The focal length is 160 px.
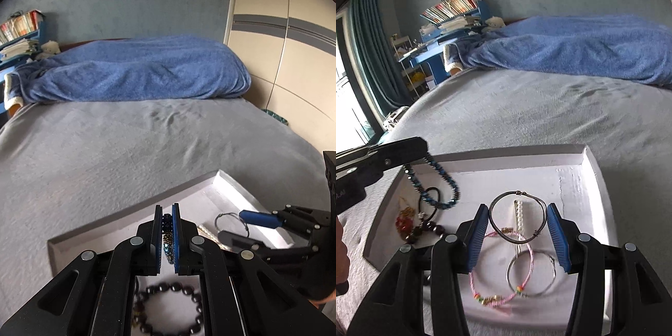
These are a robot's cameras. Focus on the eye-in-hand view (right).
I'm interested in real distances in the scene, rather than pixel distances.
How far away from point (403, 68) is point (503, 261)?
2.22 metres

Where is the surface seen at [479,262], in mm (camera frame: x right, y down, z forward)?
(-27, 98, 144)

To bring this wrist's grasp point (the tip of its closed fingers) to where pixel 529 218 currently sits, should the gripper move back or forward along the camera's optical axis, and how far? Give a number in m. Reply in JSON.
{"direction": "forward", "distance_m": 0.038}

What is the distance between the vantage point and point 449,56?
0.69m

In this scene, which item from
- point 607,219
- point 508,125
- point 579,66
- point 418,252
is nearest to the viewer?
point 418,252

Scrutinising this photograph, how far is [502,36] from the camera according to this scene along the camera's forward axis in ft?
2.54

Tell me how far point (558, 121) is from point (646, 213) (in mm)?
226

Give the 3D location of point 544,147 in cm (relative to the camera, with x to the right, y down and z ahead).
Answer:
(5.0, -2.5, 19.1)

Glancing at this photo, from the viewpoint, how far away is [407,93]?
1573 mm

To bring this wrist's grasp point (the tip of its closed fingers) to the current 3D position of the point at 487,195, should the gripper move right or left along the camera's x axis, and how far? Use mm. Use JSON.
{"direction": "left", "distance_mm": 32}

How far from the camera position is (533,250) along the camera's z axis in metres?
0.14

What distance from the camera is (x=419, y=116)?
46.4 cm

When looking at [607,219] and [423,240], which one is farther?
[423,240]

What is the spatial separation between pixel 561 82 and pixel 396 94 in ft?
6.14

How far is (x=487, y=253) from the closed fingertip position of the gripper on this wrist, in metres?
0.06

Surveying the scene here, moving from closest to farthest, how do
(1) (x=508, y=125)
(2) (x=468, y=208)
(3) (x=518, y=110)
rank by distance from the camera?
(2) (x=468, y=208), (1) (x=508, y=125), (3) (x=518, y=110)

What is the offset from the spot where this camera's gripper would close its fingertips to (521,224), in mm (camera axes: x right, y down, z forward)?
(6, 22, 34)

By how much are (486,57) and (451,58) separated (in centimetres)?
21.1

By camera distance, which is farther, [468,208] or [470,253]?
[468,208]

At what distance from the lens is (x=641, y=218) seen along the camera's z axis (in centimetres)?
12.7

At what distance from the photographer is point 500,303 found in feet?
0.33

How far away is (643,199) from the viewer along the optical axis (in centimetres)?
14.0

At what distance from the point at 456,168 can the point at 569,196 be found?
167 mm

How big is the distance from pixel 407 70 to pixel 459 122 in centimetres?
190.5

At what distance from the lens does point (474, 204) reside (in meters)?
0.20

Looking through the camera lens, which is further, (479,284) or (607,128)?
(607,128)

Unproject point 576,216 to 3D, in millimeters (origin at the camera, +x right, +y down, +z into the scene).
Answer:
(77, 53, 153)
